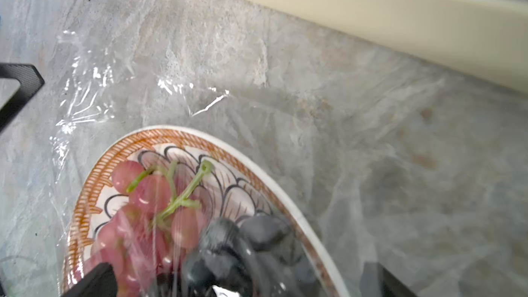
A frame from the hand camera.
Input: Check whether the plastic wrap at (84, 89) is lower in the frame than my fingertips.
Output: No.
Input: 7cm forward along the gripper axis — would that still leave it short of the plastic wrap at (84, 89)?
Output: Yes.
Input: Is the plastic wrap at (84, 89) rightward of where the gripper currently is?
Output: No.
